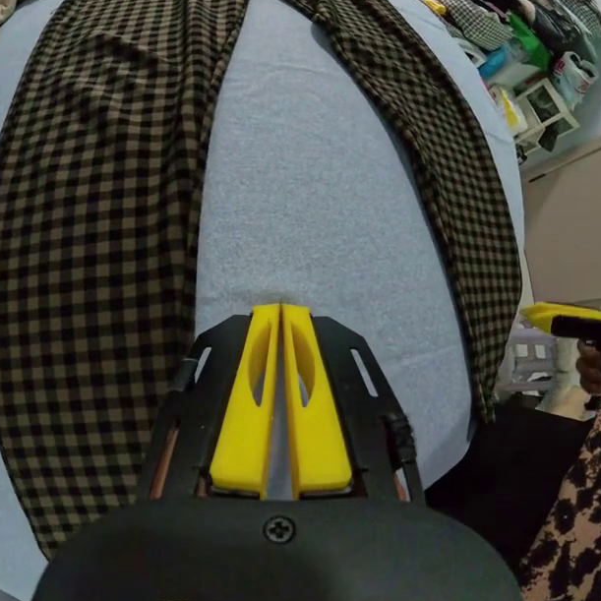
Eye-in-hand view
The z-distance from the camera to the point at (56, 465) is 116 millimetres.
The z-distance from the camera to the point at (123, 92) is 160 millimetres.
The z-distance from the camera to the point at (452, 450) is 236 millimetres.
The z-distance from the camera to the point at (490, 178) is 291 millimetres.
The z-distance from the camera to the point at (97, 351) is 139 millimetres.
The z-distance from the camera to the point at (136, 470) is 136 millimetres.
